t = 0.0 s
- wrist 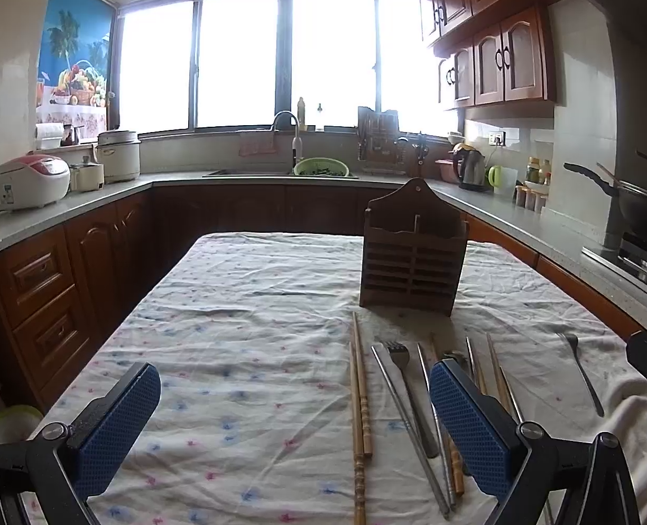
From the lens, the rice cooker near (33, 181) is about 0.83 m away.
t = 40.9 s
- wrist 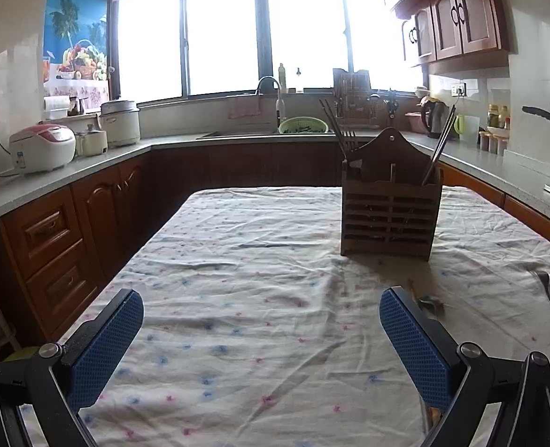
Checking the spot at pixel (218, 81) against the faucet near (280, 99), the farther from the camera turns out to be the spot at pixel (218, 81).
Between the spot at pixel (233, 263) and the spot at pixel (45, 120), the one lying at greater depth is the spot at pixel (45, 120).
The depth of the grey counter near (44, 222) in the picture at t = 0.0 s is 0.75 m.
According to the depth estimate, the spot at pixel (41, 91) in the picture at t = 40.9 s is 1.15 m from the camera.
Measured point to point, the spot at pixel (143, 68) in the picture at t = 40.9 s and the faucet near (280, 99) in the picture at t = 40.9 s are 1.30 m apart.
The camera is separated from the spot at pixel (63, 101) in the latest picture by 1.36 m.
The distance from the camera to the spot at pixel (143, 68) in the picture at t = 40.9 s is 2.07 m.
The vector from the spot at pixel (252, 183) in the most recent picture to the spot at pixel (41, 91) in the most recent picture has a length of 1.42 m.
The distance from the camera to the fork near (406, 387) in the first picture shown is 0.31 m.
